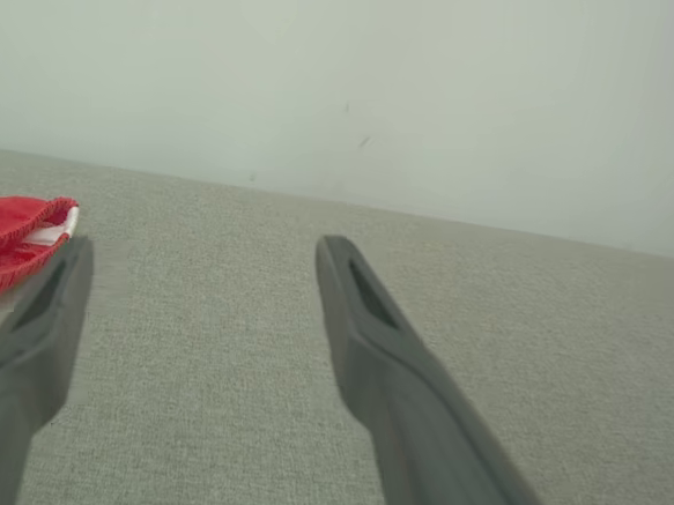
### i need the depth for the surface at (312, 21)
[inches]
22.2 inches, roughly.

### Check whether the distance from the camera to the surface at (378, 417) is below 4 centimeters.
no

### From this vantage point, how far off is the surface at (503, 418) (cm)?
33.0 centimeters or so.

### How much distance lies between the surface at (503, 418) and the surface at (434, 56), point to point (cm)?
That's roughly 41.0 centimeters.

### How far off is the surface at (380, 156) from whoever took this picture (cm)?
67.0 centimeters or so.

